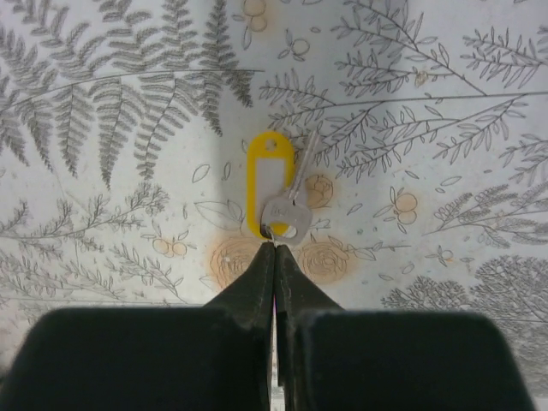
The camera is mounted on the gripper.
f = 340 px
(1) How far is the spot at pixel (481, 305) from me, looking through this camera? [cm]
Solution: I'd say 17.8 cm.
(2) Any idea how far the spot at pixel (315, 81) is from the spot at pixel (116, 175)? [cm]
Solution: About 10.7 cm apart.
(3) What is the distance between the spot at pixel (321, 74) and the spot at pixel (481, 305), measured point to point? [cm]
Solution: It's about 14.7 cm.
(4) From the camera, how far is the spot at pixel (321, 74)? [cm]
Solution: Approximately 14.1 cm.
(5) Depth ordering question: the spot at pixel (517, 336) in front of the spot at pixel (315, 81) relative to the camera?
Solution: Nope
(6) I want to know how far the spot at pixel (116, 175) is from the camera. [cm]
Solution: About 16.7 cm from the camera.
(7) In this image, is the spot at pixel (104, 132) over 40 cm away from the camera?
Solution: Nope
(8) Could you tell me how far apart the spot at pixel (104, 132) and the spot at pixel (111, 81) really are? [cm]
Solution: Just about 2.4 cm.
